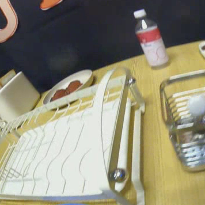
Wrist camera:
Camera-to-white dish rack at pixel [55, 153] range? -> 14.3 inches
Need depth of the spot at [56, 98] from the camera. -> 23.2 inches
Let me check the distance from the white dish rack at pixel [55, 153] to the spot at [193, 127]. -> 11.5 inches
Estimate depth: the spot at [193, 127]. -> 5.9 inches
